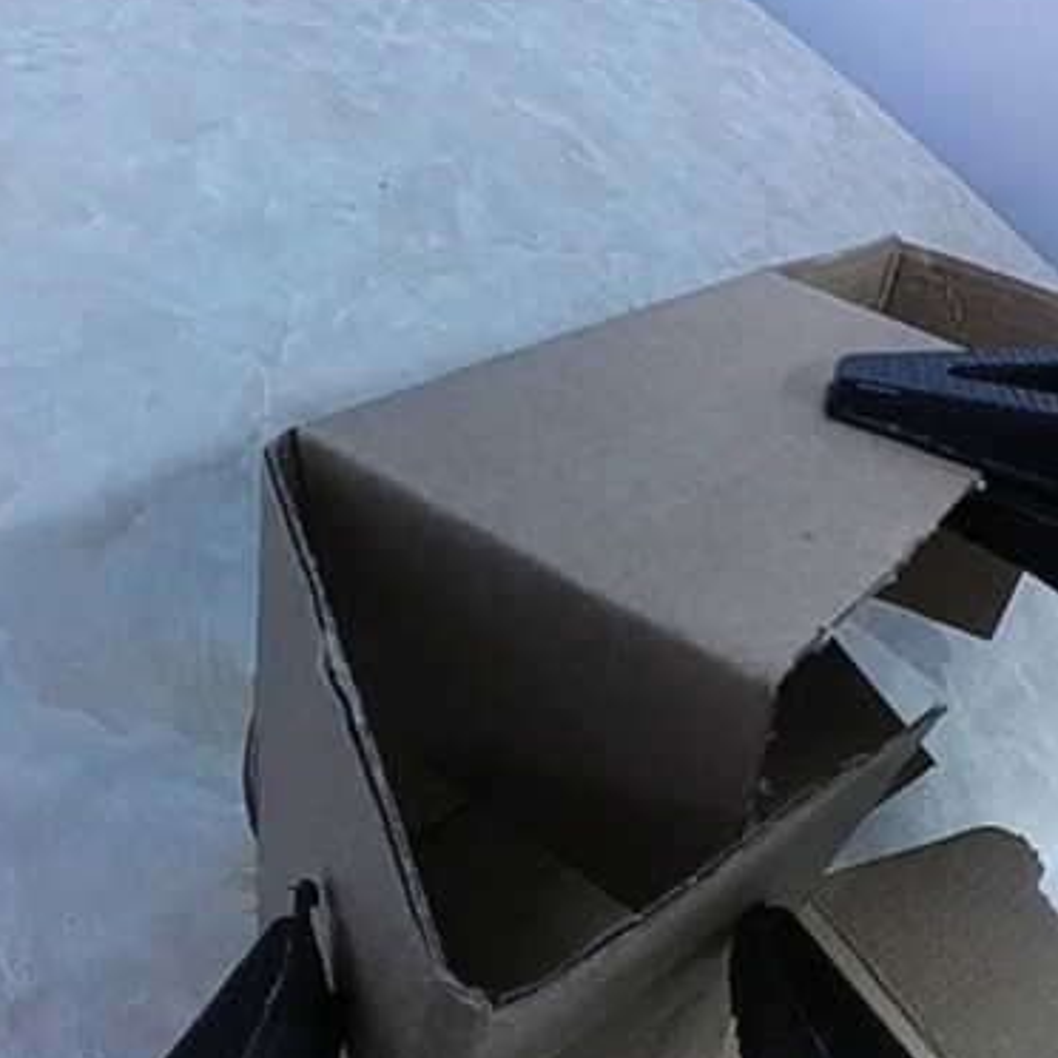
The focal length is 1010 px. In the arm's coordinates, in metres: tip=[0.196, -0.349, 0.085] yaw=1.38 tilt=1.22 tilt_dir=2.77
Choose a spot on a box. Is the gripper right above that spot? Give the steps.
Box: pixel (567, 726)
Spot straight below the gripper: (530, 956)
Error right in the picture ≈ -0.005 m (as if seen from straight overhead; perspective puts the point's pixel right of the landing spot)
Error up in the picture ≈ 0.017 m
Picture right, in the arm's axes = (cos(yaw), sin(yaw)) = (cos(1.38), sin(1.38)) = (0.190, 0.982)
Picture up, in the arm's axes = (-sin(yaw), cos(yaw)) = (-0.982, 0.190)
Move = error right × picture right + error up × picture up = -0.005 × (0.190, 0.982) + 0.017 × (-0.982, 0.190) = (-0.018, -0.002) m
Goal = tip + move = (0.196, -0.349) + (-0.018, -0.002) = (0.178, -0.351) m
Distance to move = √((-0.018)² + (-0.002)²) = 0.018 m
Lined up (within 0.02 m)? 0.018 < 0.02, so yes
